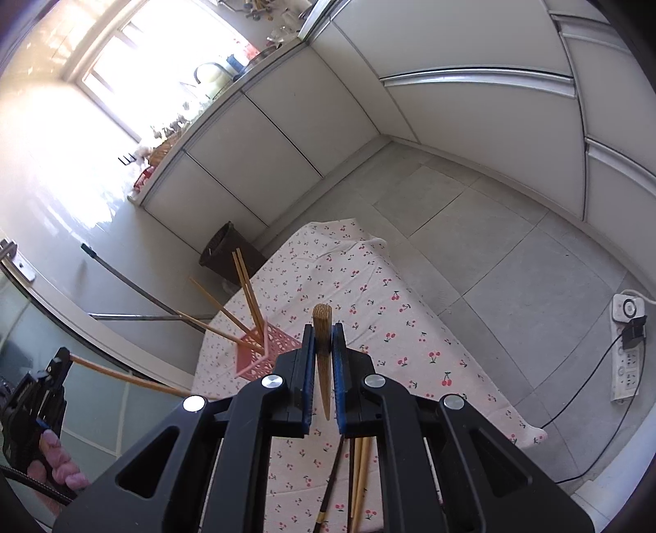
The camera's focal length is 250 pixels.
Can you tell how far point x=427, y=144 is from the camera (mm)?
860 millimetres
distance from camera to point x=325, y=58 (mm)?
880 millimetres
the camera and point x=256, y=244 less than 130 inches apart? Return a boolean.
True
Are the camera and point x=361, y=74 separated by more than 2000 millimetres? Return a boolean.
False
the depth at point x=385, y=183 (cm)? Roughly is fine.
106 centimetres
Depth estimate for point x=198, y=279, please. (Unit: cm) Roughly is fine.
120 centimetres
